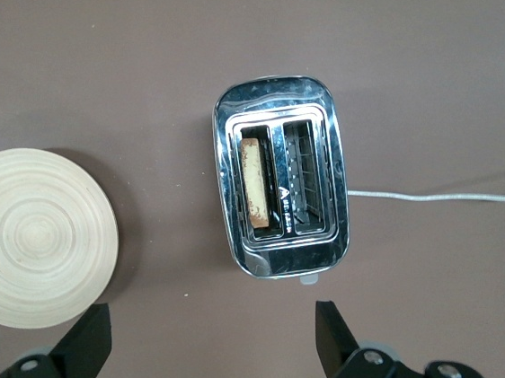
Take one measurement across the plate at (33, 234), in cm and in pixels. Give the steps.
Real size ~ 30.9 cm
Opposite edges: (32, 149), (32, 328)
Size in the image = 328 - 149 = 179 px
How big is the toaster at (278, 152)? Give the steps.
Real size ~ 24.5 cm
Opposite edges: (270, 78), (292, 276)
Size in the image = sqrt((292 - 270)**2 + (276 - 78)**2) = 199 px
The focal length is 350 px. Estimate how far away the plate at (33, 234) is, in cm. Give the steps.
Depth = focal length * real size / size in the image = 350 * 30.9 / 179 = 60.4 cm
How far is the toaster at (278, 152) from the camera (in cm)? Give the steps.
Depth = focal length * real size / size in the image = 350 * 24.5 / 199 = 43.1 cm
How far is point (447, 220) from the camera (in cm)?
61.1
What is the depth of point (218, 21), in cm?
58.8
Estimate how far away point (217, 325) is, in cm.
62.2
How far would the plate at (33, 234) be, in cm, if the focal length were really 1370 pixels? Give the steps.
Depth = focal length * real size / size in the image = 1370 * 30.9 / 179 = 236.5 cm
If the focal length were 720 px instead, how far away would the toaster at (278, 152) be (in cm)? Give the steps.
Depth = focal length * real size / size in the image = 720 * 24.5 / 199 = 88.6 cm
